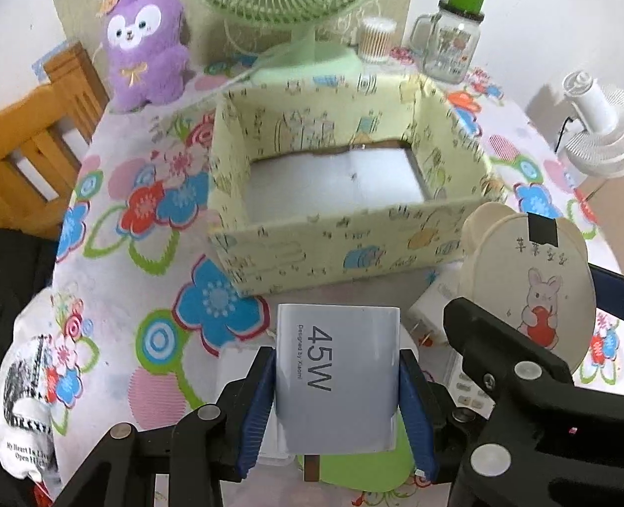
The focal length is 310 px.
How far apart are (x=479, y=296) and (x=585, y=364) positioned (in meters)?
0.271

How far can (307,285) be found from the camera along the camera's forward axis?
24.2cm

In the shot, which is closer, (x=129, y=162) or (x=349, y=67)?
(x=129, y=162)

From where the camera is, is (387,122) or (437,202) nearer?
(437,202)

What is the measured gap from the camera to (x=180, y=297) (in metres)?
0.251

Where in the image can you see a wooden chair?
[7,163]

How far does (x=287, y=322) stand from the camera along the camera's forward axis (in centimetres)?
10.5

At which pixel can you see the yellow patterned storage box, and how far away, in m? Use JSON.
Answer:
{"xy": [345, 247], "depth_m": 0.194}

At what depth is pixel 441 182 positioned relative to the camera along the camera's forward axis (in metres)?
0.255

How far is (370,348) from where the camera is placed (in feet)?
0.333

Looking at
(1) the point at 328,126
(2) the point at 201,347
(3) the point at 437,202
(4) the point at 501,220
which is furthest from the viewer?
(1) the point at 328,126

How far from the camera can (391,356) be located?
10.1 cm

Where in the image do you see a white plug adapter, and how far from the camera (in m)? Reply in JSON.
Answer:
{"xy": [432, 312], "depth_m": 0.218}

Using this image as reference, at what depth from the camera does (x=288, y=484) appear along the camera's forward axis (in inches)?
7.14

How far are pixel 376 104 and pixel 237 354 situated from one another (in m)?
0.249

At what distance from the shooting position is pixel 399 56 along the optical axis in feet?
1.496

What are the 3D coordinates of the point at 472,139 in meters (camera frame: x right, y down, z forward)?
(0.123, -0.091, 0.203)

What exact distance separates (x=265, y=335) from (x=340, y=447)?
154 mm

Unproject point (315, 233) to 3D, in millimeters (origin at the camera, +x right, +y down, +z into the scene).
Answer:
(2, -11, 175)

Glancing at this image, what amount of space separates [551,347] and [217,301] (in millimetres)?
238
